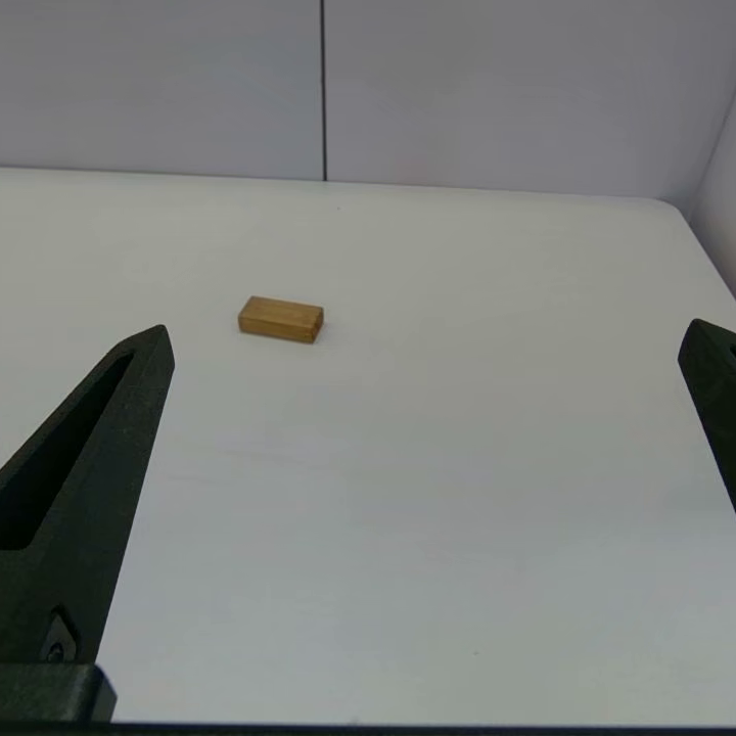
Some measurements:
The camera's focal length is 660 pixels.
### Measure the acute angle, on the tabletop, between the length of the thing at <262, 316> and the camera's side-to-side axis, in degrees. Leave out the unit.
17

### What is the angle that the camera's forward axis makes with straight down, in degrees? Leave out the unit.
50

